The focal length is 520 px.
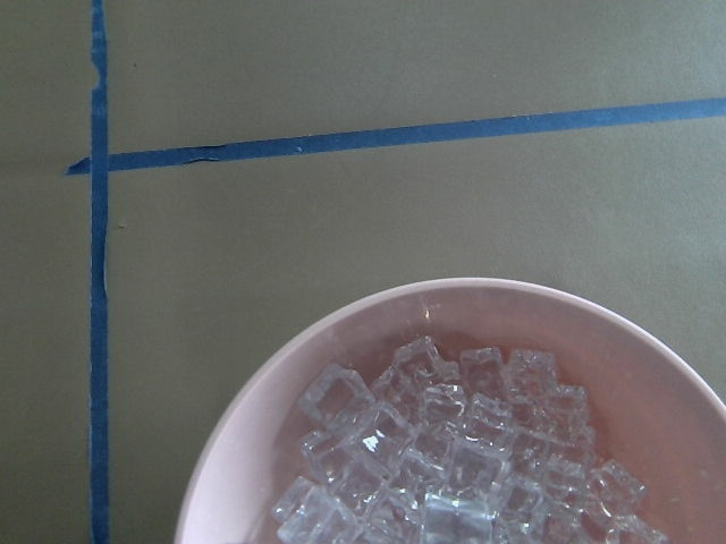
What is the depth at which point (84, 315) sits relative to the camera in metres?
0.289

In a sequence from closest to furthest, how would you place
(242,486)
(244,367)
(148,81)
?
(242,486) → (244,367) → (148,81)

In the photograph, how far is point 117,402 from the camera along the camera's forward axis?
28.2cm

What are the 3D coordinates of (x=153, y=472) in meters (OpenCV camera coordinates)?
(-0.111, 0.106, 0.276)

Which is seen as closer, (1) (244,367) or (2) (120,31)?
(1) (244,367)

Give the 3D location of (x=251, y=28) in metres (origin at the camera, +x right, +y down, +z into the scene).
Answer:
(-0.066, -0.142, 0.308)

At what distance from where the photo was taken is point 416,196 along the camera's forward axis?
0.291 m

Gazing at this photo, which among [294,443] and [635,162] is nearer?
[294,443]

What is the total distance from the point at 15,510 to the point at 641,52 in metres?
0.425

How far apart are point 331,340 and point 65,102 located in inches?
9.10

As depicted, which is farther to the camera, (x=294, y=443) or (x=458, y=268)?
(x=458, y=268)

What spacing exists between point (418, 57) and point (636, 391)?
0.689 ft

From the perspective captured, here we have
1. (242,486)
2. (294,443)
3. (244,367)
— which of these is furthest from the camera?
(244,367)

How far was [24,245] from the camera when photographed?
295 mm

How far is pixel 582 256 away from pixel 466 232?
0.207 feet

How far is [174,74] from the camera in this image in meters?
0.306

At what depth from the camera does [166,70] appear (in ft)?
1.006

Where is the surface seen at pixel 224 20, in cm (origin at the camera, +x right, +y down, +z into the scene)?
(-8.3, -14.8, 31.0)

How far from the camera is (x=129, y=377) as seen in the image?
0.283 m

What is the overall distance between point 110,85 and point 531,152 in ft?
0.806

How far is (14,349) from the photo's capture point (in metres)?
0.288

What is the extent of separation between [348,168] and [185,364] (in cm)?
14.0

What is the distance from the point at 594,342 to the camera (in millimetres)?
200
